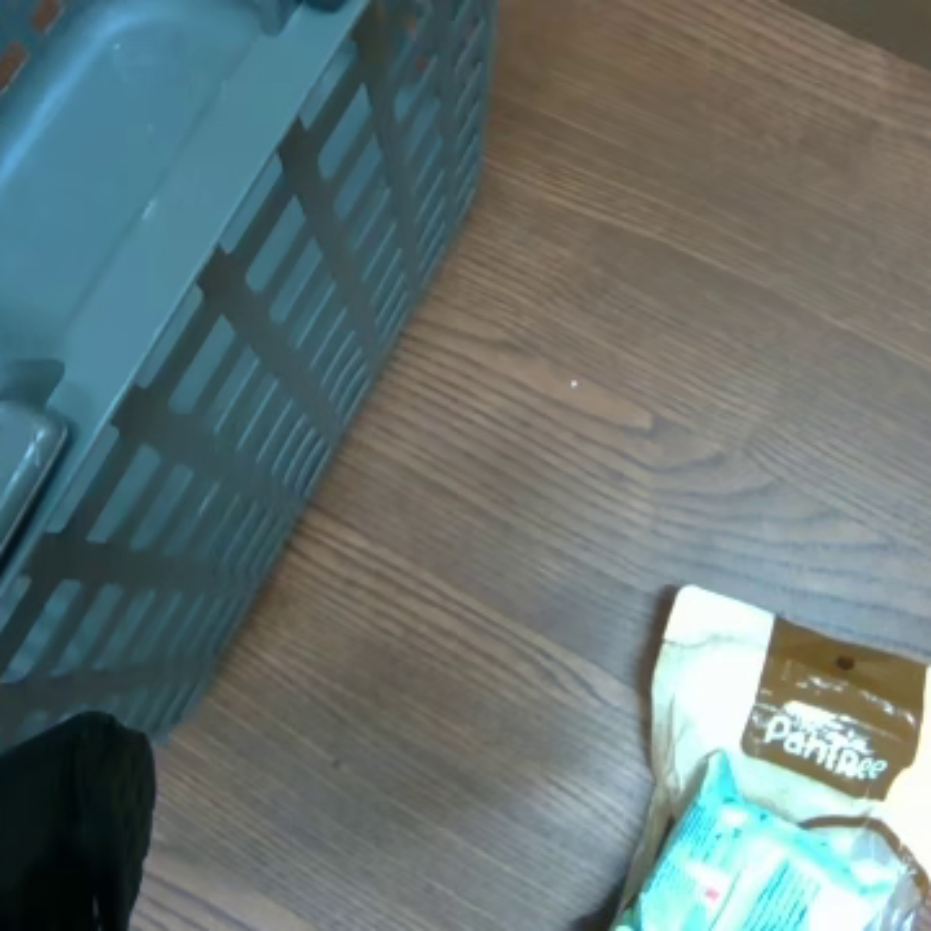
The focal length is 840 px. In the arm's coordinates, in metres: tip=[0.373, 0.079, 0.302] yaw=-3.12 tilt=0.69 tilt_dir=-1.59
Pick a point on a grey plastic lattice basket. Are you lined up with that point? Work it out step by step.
Grey plastic lattice basket: at (89, 218)
Where the gripper would land, going straight down: (518, 689)
Error right in the image ~ -0.219 m
Error up in the image ~ 0.227 m
Image right, in the arm's axes = (cos(yaw), sin(yaw)) = (cos(-3.12), sin(-3.12)) = (-1.000, -0.022)
Image up, in the arm's axes = (-sin(yaw), cos(yaw)) = (0.022, -1.000)
Move = error right * image right + error up * image up = -0.219 * (-1.000, -0.022) + 0.227 * (0.022, -1.000) = (0.224, -0.222) m
Goal = tip + move = (0.373, 0.079) + (0.224, -0.222) = (0.597, -0.143) m
Length of the move = sqrt(0.224**2 + (-0.222)**2) = 0.315 m
Lined up (within 0.02 m)? 0.315 >= 0.02, so no
